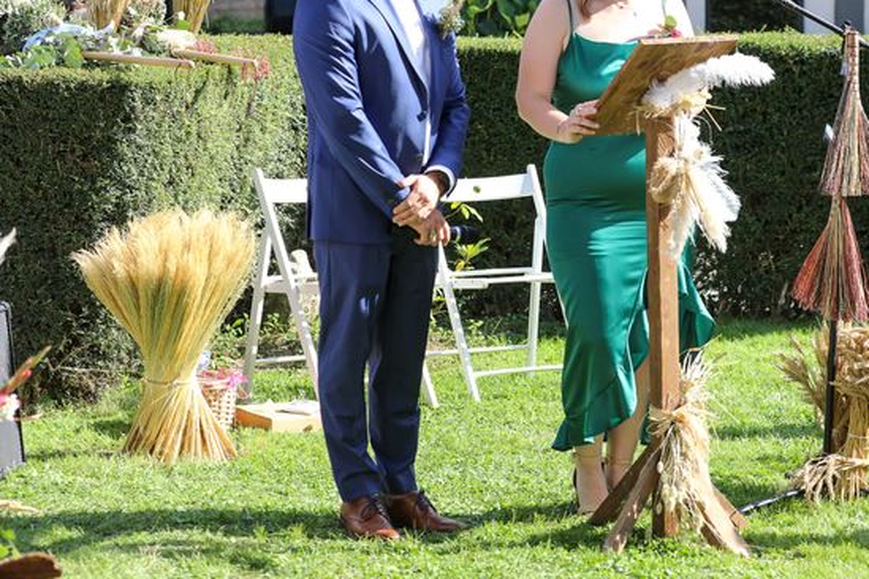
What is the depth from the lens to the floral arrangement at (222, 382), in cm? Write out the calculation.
Edge pixels: (199, 381), (245, 381)
True size parallel to the image plane ≈ 17.1 cm
Size in the image = 245 - 199 = 46 px
Focal length ≈ 2920 px
Distance = focal length * true size / size in the image = 2920 * 17.1 / 46 = 1085.5 cm
